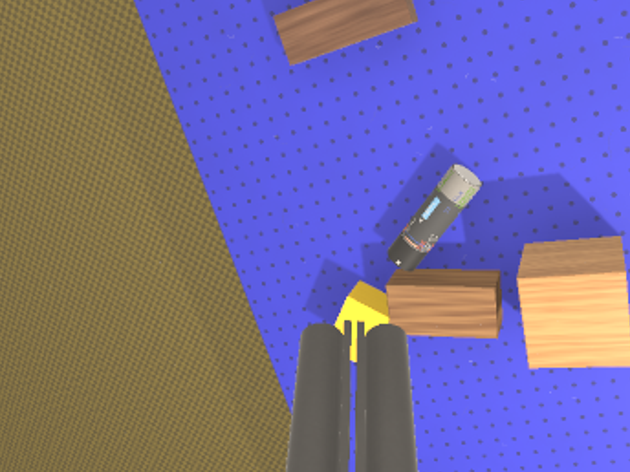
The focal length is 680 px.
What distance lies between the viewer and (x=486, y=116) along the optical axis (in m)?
0.383

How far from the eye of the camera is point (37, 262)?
1.683 meters

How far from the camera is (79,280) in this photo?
65.15 inches

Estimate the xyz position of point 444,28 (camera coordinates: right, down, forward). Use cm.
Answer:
(7.3, -11.6, 37.5)

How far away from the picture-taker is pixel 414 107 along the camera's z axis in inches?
15.60

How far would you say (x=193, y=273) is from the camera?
1528 millimetres

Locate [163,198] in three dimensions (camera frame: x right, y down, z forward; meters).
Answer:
(-0.322, -0.081, 1.487)

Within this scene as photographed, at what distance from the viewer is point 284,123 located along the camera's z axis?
16.94 inches

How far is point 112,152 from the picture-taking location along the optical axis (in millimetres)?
1494

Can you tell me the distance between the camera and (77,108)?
4.881 feet
